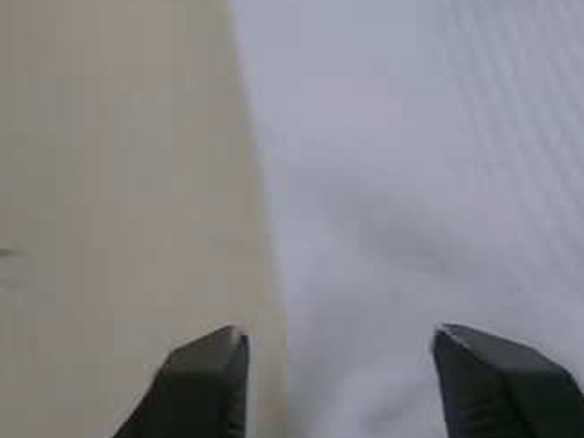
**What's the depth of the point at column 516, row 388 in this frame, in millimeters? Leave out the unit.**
72

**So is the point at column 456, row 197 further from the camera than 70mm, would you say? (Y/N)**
Y

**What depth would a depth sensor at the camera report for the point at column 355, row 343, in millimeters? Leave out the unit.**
113

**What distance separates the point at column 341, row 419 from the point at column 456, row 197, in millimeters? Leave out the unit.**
42

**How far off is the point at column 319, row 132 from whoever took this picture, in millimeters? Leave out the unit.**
128

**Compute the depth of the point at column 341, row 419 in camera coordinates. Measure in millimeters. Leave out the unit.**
109

